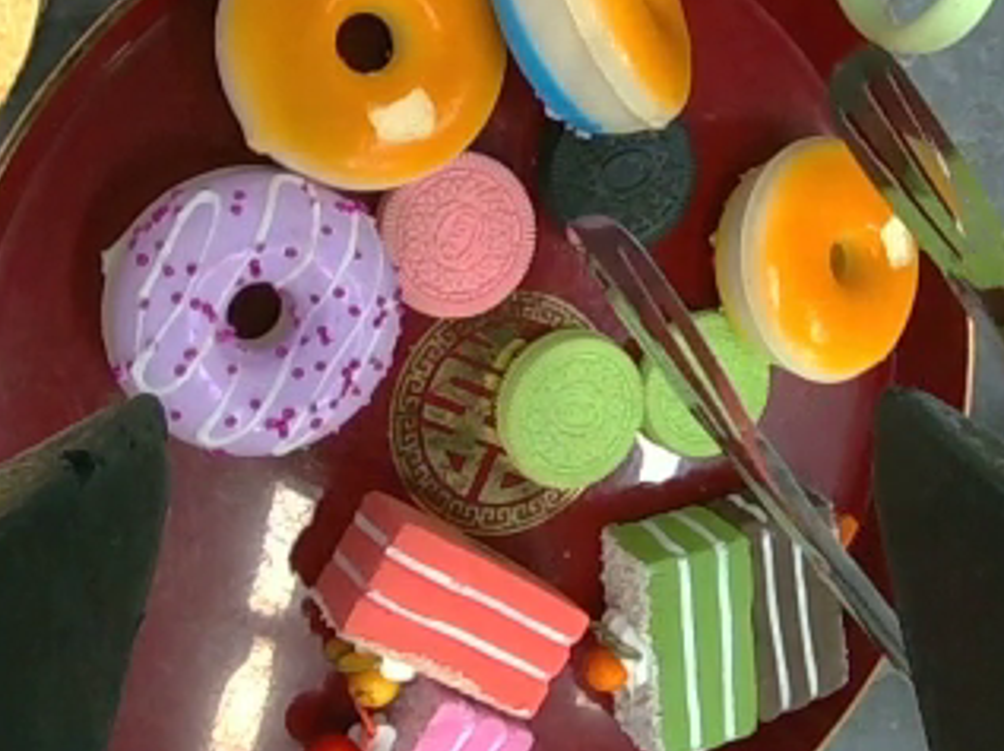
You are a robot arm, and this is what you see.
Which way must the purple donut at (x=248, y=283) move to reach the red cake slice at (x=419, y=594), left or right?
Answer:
right
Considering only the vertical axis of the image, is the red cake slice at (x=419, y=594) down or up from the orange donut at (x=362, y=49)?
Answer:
down
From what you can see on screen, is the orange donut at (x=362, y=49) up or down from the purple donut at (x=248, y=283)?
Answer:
up
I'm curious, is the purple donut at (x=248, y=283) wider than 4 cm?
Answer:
yes
